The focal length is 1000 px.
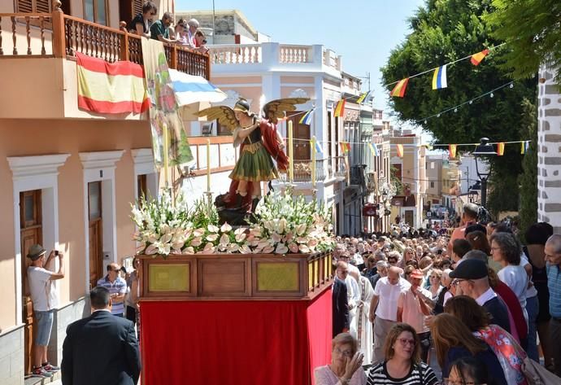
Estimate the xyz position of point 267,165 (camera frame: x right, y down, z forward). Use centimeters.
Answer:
(-13, -27, 1009)

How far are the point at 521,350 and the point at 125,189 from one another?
428 inches

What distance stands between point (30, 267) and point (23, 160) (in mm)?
1320

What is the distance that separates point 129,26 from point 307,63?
1620 cm

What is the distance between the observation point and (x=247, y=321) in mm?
8797

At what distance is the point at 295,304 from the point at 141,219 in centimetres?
157

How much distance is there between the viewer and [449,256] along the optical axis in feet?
47.0

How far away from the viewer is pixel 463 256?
849 centimetres

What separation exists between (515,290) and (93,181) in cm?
850

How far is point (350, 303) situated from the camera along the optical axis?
11.9 metres

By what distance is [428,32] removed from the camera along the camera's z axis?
32.2 m

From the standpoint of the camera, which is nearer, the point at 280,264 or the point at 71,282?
the point at 280,264

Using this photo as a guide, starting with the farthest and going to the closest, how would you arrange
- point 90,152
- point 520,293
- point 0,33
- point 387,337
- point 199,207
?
1. point 90,152
2. point 0,33
3. point 199,207
4. point 520,293
5. point 387,337

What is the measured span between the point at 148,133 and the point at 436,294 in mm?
7946

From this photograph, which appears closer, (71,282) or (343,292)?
(343,292)

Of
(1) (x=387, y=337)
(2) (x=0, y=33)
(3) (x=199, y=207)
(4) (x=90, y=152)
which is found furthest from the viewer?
(4) (x=90, y=152)

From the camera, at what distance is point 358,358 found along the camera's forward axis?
278 inches

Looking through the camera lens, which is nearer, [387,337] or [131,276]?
[387,337]

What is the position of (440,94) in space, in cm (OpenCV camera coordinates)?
(501, -306, 3147)

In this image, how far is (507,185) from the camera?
3322 centimetres

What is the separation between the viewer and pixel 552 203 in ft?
53.2

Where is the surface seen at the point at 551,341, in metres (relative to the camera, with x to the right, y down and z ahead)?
(2.32, 1.27, 8.58)

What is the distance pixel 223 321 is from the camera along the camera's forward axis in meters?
8.82
